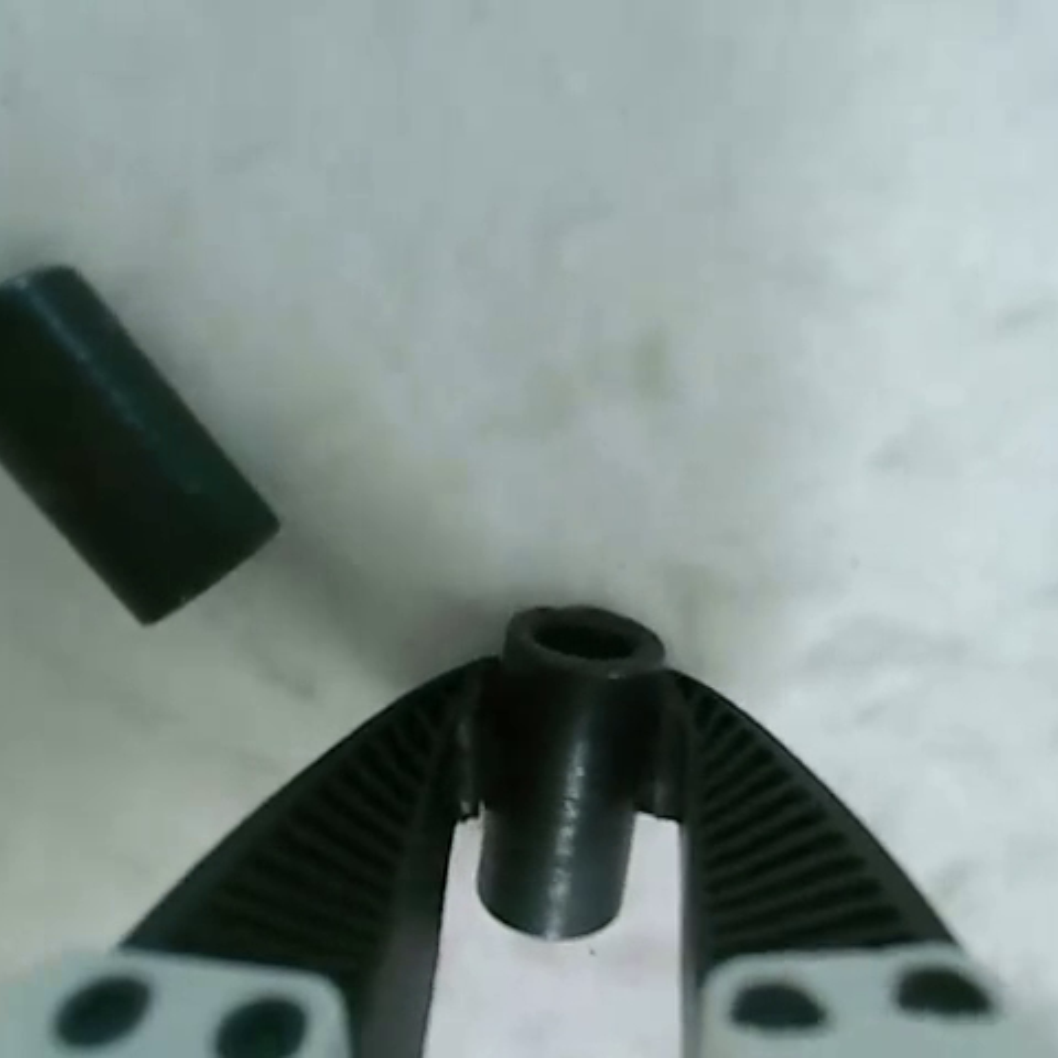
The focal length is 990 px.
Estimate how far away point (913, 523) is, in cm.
13.0
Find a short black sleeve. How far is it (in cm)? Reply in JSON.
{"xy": [574, 774], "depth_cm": 11.8}
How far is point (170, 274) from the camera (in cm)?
11.6
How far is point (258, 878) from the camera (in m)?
0.092
